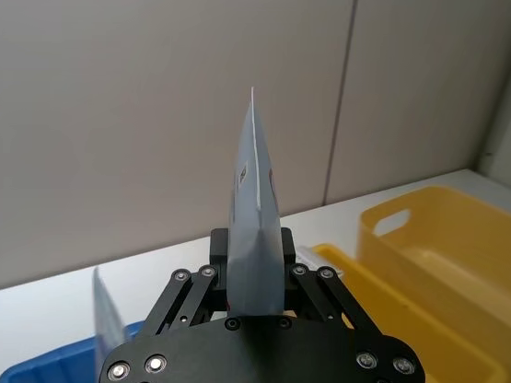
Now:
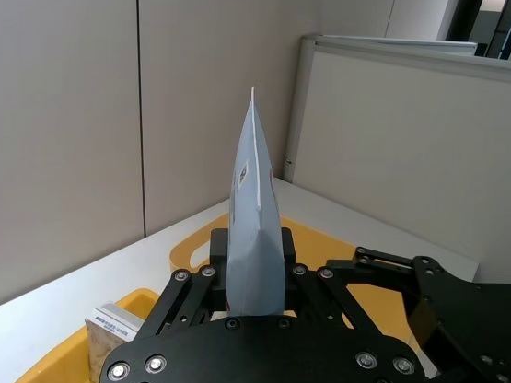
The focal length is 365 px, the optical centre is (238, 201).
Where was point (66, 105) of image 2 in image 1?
[285, 73]
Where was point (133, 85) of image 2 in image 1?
[343, 57]
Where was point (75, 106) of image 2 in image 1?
[292, 74]
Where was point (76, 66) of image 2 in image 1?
[299, 38]
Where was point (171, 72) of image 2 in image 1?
[380, 46]
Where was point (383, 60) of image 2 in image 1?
out of view
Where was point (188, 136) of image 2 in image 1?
[383, 113]
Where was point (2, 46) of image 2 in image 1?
[248, 20]
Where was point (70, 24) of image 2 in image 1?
[301, 0]
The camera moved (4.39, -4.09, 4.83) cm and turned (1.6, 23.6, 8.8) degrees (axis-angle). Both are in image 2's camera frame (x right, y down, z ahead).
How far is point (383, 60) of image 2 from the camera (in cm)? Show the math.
Same point in image 1: out of view, so can't triangulate
Depth by eye ≈ 69.5 cm
